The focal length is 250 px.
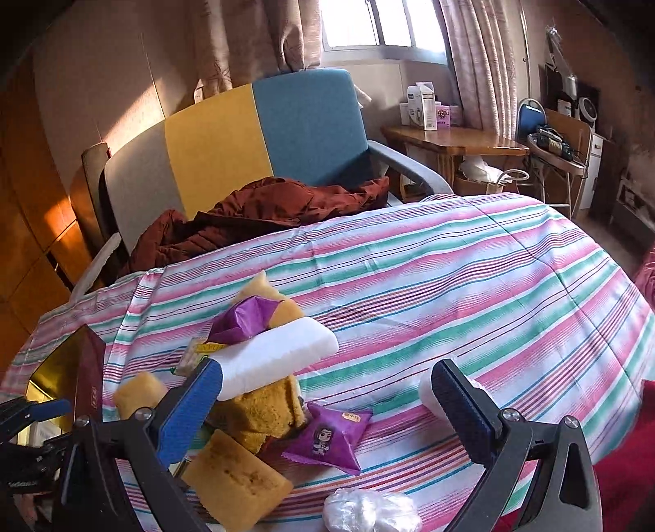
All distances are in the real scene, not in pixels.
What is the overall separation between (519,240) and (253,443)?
1.491 ft

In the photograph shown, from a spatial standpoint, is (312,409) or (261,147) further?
(261,147)

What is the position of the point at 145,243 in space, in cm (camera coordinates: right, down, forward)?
(-47.3, -11.4, 52.8)

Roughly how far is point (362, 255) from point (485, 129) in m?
1.27

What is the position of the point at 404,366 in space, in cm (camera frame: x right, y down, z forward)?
(7.4, 7.6, 22.3)

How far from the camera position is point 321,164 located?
2.792ft

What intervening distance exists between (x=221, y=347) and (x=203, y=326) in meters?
0.12

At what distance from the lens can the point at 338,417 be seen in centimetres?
17.6

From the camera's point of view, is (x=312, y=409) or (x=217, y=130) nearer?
(x=312, y=409)

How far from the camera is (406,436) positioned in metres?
0.17

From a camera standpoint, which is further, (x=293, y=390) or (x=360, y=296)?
(x=360, y=296)

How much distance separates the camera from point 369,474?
155 mm

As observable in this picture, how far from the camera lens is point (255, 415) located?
0.524 ft

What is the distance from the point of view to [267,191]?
0.53 metres

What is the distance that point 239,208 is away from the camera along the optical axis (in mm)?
530

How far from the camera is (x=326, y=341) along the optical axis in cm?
18.0

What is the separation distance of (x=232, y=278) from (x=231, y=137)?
68.5 cm

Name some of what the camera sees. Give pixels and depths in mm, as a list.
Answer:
- purple packet (328, 436): 159 mm
- striped cloth (450, 266): 309 mm
- white foam block (272, 354): 169 mm
